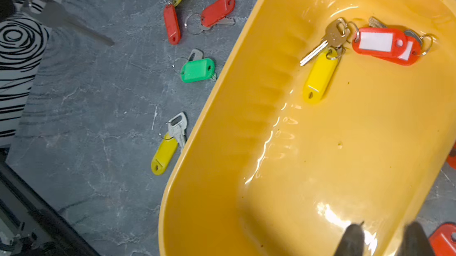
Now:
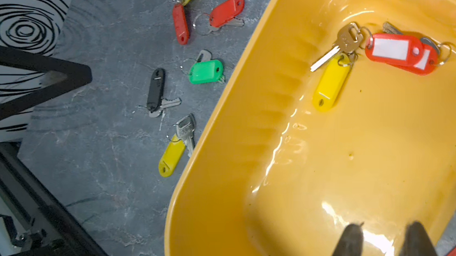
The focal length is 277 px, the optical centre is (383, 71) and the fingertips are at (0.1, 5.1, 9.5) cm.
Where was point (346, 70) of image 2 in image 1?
[334, 63]
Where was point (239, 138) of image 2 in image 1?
[231, 132]
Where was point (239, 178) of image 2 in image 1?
[231, 172]
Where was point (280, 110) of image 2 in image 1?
[270, 104]
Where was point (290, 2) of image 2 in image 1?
out of view
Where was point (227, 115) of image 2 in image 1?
[217, 110]
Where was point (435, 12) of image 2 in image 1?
[418, 6]
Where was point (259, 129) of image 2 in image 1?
[250, 122]
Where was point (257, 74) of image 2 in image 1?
[247, 70]
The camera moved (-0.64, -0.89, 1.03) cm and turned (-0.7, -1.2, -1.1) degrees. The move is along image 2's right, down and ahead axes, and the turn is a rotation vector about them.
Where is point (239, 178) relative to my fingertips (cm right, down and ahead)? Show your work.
Match in image 1: (231, 172)
Lens distortion: small
With the camera's turn undone = (231, 172) rotated by (0.7, 1.2, 1.1) degrees = (237, 164)
Shift in y = 164 − 178 = -14 px
Pixels from centre = 164 − 71 = 93 px
Depth = (focal length × move down − pixels from centre × move ahead) ÷ shift = (277 × (-0.89) − 93 × 1.03) ÷ (-14) = (-246.53 − 95.79) ÷ (-14) = -342.32 ÷ (-14) = 24.5 cm
Right of the camera ≈ -12.8 cm
Down from the camera ≈ 8.9 cm
From the fingertips = (right, down, depth) − fingertips = (-12.8, 8.9, 24.5) − (0.1, 5.1, 9.5) = (-12.9, 3.8, 15.0) cm
If I closed now, would that point be between the fingertips? no
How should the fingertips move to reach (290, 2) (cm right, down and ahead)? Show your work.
Match in image 1: out of view, so can't triangulate
Estimated depth ≈ 20.1 cm
Right of the camera ≈ -6.7 cm
Down from the camera ≈ -4.6 cm
From the fingertips = (right, down, depth) − fingertips = (-6.7, -4.6, 20.1) − (0.1, 5.1, 9.5) = (-6.8, -9.7, 10.6) cm
If I closed now, would that point be between the fingertips? no
